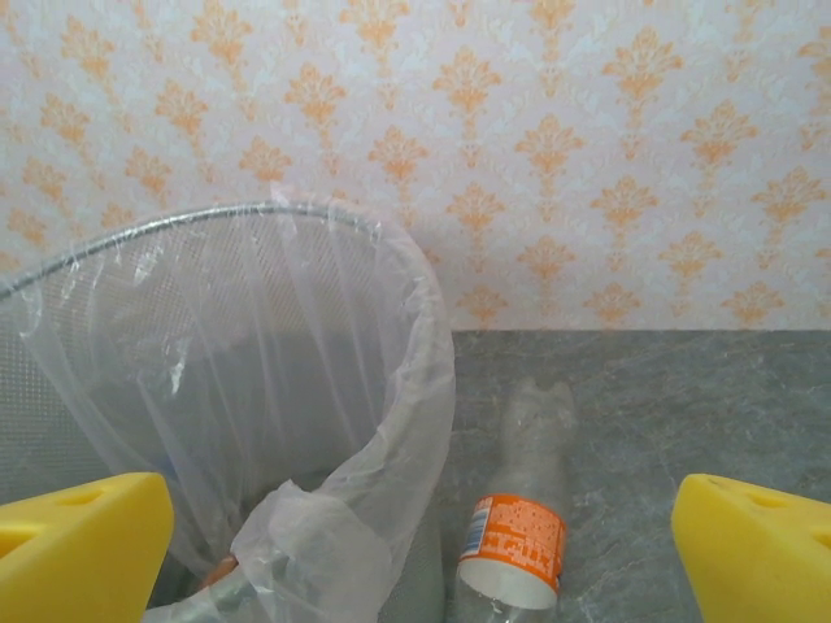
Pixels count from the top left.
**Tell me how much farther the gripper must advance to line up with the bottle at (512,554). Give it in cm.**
16.1

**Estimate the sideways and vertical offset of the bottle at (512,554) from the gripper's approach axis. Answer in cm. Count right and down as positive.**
6.0, 22.2

